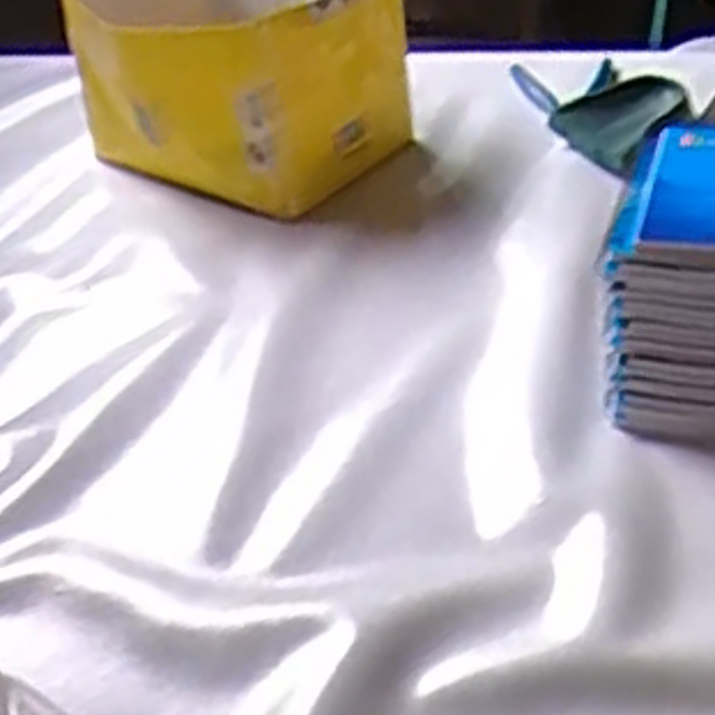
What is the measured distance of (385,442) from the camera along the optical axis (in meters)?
0.72

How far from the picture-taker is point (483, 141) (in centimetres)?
100.3

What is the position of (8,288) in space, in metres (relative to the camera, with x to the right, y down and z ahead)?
(-0.236, -0.046, 0.878)

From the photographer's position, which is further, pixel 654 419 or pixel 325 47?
pixel 325 47

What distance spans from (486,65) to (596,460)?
0.49m

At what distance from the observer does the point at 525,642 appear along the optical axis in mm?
588

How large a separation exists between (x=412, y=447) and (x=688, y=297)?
0.17 meters

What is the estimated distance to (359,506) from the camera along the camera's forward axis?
68.1cm

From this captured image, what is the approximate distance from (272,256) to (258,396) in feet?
0.51

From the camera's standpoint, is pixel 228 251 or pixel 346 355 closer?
pixel 346 355

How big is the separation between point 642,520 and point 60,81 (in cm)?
71.8

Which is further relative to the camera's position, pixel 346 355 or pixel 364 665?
pixel 346 355

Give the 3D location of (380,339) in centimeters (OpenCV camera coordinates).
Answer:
(1.5, -1.1, 80.3)

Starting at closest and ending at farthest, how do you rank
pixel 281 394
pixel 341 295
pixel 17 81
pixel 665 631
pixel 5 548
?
pixel 665 631 → pixel 5 548 → pixel 281 394 → pixel 341 295 → pixel 17 81

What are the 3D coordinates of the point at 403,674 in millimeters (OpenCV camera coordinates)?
(21, 147, 583)

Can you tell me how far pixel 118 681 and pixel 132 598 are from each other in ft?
0.17

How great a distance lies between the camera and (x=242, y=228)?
923 millimetres

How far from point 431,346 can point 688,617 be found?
0.27 m

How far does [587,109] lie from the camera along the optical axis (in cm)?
96.3

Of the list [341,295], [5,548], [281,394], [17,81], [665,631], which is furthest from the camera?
[17,81]

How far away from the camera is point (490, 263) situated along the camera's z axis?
0.86 metres

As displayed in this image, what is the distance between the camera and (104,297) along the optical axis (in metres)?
0.87

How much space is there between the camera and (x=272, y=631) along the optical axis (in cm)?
61.7
